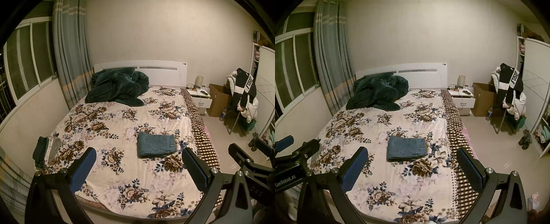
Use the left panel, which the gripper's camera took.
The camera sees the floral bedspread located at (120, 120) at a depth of 112 centimeters.
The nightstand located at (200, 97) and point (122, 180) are 176 centimeters apart.
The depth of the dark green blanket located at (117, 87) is 137 centimeters.
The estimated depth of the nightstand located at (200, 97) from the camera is 162 centimeters.
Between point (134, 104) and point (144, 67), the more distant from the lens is point (144, 67).
